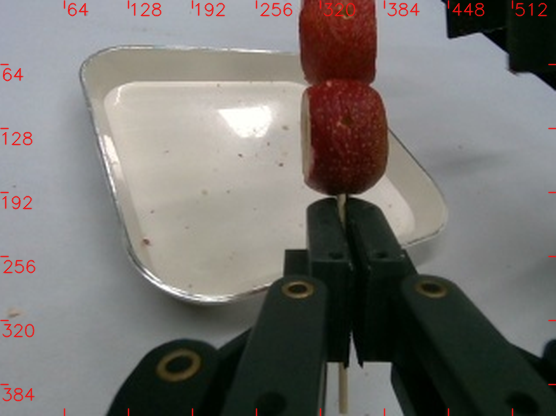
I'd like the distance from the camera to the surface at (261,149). 198 millimetres
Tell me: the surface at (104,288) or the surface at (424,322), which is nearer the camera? the surface at (424,322)
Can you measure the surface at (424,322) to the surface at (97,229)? 128 millimetres
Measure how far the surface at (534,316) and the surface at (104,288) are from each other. 193 millimetres
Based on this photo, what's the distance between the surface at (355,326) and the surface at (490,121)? 296 millimetres
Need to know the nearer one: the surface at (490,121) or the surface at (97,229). the surface at (97,229)
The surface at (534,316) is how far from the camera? 177 millimetres
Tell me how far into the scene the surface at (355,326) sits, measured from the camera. 79 millimetres
